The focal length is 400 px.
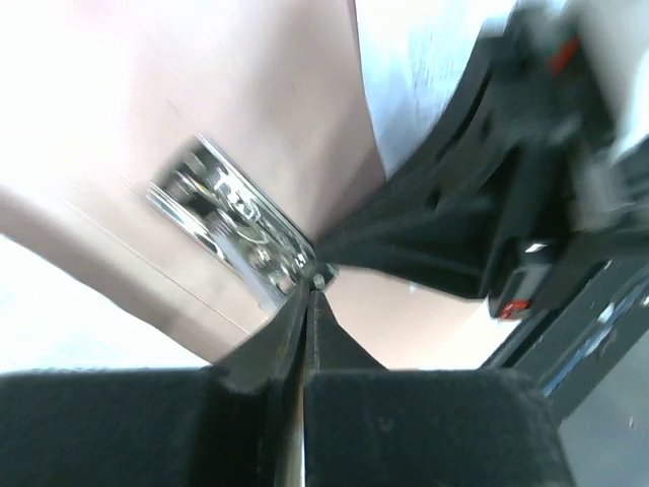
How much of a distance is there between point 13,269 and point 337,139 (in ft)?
0.491

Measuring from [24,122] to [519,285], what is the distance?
7.64 inches

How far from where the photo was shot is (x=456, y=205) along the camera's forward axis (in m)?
0.142

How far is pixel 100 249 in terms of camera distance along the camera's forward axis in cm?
17.0

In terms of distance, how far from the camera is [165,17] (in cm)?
15.0

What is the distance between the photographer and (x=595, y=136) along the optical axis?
0.357ft

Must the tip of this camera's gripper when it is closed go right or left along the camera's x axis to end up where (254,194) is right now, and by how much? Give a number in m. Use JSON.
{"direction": "left", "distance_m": 0.028}

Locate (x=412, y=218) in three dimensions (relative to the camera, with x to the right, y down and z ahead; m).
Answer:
(0.034, -0.012, 0.160)

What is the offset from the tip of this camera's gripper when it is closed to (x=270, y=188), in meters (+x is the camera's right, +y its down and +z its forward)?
(-0.021, -0.047, 0.041)

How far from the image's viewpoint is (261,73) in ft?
0.559

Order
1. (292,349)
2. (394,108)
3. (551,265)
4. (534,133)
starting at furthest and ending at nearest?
(394,108) → (551,265) → (534,133) → (292,349)

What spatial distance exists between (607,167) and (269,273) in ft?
0.484

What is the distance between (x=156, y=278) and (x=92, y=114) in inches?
2.91

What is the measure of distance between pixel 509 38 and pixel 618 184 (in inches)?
2.49

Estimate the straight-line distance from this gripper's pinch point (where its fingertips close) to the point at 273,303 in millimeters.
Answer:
67

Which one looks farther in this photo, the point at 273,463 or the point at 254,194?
the point at 254,194

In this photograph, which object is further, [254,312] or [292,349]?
[254,312]

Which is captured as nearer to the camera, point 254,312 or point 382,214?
point 382,214

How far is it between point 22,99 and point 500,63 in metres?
0.167

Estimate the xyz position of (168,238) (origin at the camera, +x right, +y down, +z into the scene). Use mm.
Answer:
(-72, -4, 179)

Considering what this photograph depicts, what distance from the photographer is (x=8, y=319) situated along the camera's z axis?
6.47 inches

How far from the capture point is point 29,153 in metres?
0.149

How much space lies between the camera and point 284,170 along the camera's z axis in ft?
0.622

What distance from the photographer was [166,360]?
19.9 centimetres

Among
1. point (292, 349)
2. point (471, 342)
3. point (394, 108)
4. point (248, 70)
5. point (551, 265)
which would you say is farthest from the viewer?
point (471, 342)

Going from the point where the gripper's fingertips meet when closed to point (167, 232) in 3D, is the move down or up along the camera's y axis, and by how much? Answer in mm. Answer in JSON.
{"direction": "up", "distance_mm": 26}

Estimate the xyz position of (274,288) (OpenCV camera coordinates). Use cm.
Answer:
(-2.8, 2.1, 20.8)
